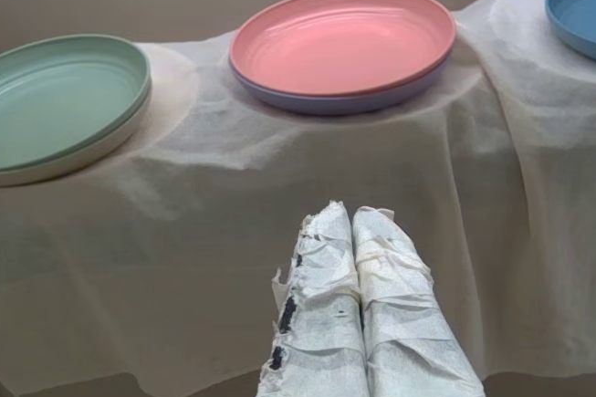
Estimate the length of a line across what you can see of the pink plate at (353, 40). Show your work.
Physical span ≈ 20.2 cm
Opposite edges: (231, 44), (454, 37)
Span in the image = √((454 - 231)² + (44 - 37)²) = 223 px
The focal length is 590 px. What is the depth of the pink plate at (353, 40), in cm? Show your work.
Depth = focal length × physical span / span in the image = 590 × 20.2 / 223 = 53.4 cm
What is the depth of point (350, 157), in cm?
46.3
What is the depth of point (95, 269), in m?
0.474
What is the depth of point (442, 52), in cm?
48.9
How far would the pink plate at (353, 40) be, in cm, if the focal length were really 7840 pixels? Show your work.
Depth = focal length × physical span / span in the image = 7840 × 20.2 / 223 = 710.2 cm
